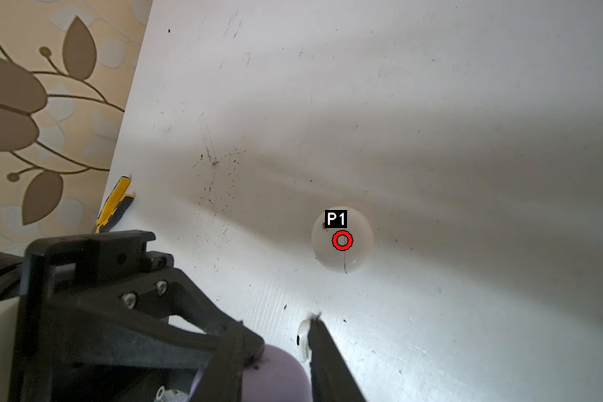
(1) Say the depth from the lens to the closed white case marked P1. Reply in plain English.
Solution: The depth of the closed white case marked P1 is 19.4 cm.
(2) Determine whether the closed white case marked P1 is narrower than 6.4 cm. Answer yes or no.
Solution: Yes.
